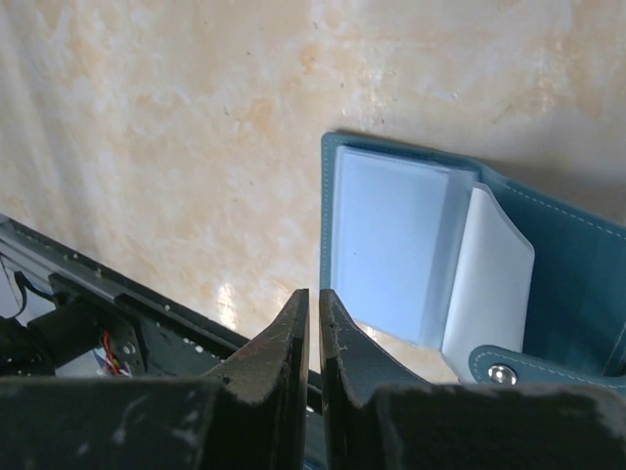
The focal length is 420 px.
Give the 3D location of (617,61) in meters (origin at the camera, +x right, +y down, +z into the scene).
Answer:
(0.103, -0.059, 0.139)

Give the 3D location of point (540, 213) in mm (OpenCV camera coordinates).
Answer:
(79, -7, 144)

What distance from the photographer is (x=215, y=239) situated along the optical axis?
1.043ft

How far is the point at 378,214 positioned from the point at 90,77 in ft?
0.90

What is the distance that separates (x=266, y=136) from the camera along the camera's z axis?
0.817ft

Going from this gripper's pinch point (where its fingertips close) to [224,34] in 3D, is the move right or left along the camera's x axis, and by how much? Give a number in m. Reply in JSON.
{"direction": "left", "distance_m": 0.051}

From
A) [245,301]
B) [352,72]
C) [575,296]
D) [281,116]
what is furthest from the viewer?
[245,301]

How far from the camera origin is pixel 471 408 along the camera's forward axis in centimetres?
3.2

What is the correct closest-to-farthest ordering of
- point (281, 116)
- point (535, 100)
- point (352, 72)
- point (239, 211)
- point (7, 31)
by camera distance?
point (535, 100)
point (352, 72)
point (281, 116)
point (239, 211)
point (7, 31)

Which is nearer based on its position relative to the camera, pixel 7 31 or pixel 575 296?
pixel 575 296

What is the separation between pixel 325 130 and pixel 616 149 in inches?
5.10

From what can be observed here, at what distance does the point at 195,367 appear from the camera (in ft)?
1.36

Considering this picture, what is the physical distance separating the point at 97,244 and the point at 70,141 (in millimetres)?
110

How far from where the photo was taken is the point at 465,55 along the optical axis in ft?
0.55

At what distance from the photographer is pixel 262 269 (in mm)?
298

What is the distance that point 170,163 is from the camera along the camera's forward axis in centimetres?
31.8

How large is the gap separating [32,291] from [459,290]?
2.157ft

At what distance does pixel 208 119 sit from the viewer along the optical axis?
0.901 feet

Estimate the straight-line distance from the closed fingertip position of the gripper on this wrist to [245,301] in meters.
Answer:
0.18

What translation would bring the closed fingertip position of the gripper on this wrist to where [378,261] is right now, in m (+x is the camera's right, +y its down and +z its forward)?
(0.032, -0.008, 0.065)

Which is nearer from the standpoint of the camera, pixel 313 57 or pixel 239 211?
pixel 313 57

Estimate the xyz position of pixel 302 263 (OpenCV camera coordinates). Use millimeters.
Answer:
(-6, 18, 271)

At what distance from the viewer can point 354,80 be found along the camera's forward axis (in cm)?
20.2

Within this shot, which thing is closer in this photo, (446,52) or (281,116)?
(446,52)

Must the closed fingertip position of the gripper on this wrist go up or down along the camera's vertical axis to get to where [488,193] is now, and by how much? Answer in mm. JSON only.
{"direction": "up", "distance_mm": 38}

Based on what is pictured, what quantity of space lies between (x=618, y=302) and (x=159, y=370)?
17.43 inches

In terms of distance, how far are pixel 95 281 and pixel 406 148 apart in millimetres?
431
